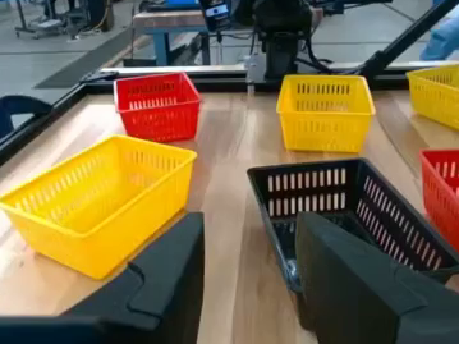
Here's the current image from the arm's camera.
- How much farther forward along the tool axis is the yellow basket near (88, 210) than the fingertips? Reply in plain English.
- That'd be 11.3 in.
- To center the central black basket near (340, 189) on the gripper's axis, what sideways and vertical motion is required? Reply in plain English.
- Move 4.2 in to the right and 4.1 in down.
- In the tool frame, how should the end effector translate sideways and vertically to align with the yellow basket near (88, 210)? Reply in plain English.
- The in-plane displacement from the gripper axis to the yellow basket near (88, 210) amounts to 5.7 in to the left and 5.4 in down.
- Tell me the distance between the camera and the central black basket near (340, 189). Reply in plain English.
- That's 15.6 in.
